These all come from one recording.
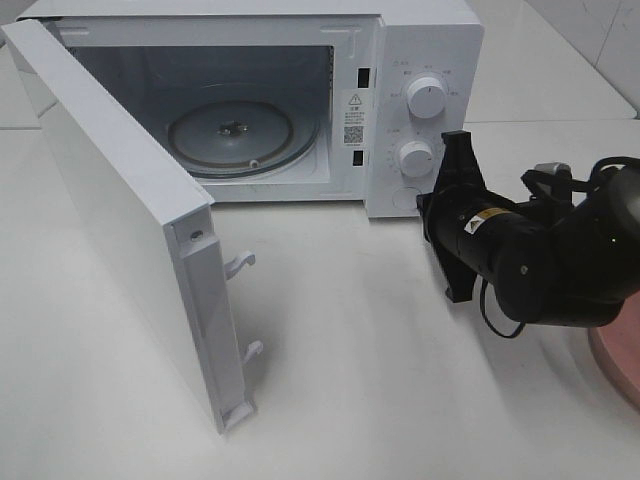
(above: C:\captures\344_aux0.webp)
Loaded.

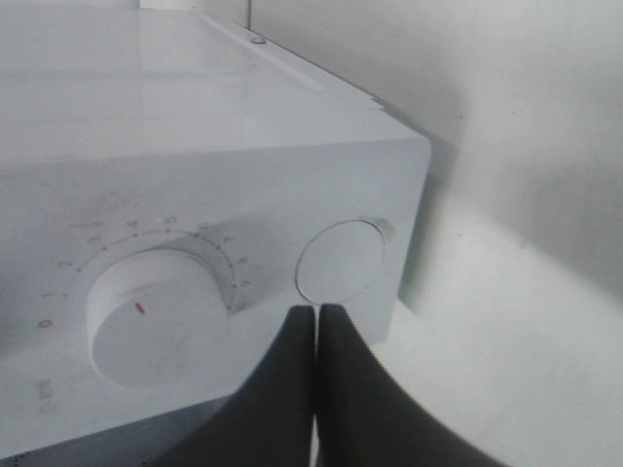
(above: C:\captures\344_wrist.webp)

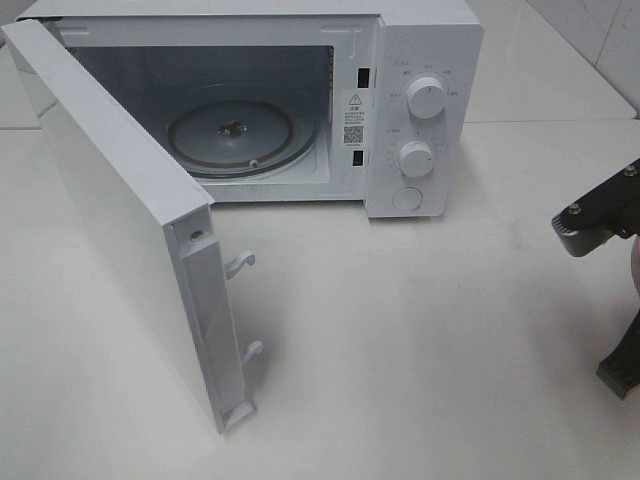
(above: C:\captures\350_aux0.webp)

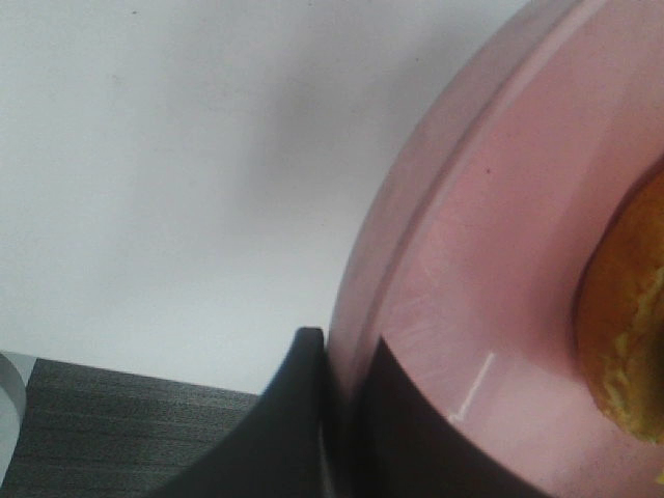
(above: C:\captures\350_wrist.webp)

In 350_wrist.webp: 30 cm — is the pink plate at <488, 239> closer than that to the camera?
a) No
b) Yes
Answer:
b) Yes
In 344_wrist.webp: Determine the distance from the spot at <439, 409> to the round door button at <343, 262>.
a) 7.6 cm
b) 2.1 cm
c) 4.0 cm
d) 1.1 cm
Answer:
a) 7.6 cm
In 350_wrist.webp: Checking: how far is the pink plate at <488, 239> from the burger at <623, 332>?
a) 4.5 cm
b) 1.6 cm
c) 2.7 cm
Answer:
a) 4.5 cm
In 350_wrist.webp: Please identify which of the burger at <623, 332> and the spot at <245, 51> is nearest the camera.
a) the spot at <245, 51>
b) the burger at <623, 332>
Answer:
b) the burger at <623, 332>
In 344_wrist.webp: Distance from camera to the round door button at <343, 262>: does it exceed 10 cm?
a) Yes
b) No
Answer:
a) Yes
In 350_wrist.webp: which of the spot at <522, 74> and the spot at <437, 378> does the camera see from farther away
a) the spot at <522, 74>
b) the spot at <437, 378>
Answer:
b) the spot at <437, 378>
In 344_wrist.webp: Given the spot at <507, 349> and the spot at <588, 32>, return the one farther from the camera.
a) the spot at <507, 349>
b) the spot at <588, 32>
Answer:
a) the spot at <507, 349>
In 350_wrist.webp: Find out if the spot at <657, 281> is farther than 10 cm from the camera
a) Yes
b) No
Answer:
a) Yes
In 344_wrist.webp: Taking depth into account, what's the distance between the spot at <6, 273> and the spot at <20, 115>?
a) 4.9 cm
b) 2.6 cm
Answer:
a) 4.9 cm
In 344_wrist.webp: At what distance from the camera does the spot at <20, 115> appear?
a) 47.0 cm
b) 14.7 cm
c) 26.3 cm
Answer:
b) 14.7 cm
